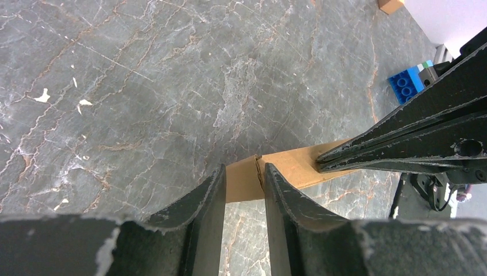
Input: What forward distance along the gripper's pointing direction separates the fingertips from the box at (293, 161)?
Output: That'd be 1.2cm.
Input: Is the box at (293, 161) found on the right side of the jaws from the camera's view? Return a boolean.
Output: true
